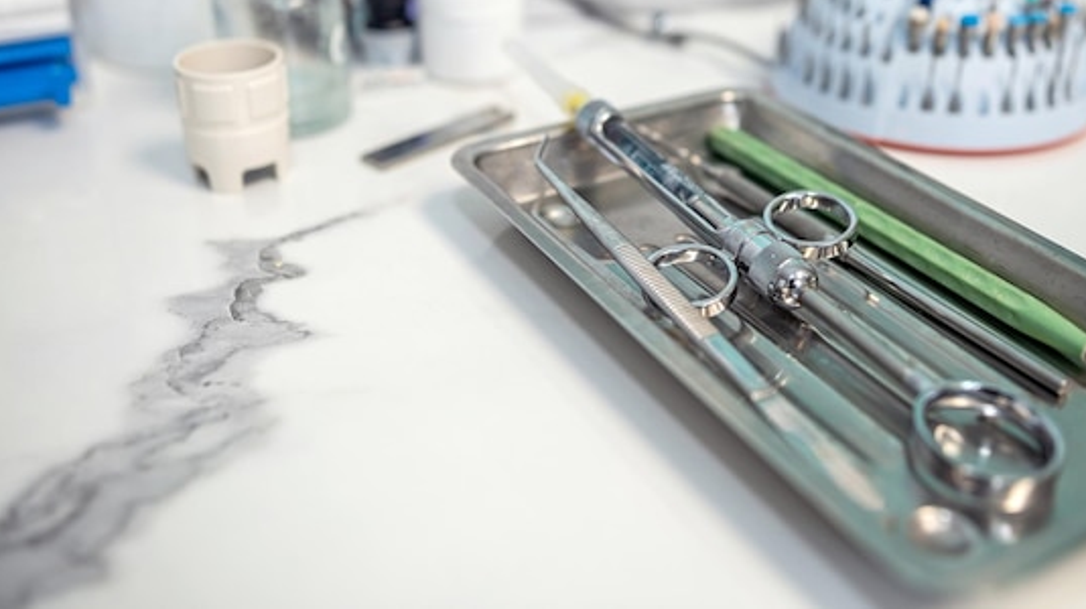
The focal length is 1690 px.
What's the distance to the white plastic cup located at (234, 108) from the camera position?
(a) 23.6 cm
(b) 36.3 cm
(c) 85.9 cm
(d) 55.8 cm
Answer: (d) 55.8 cm
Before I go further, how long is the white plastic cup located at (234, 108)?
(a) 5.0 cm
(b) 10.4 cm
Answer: (a) 5.0 cm
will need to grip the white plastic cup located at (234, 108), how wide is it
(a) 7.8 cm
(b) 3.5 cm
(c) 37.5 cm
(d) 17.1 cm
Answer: (b) 3.5 cm
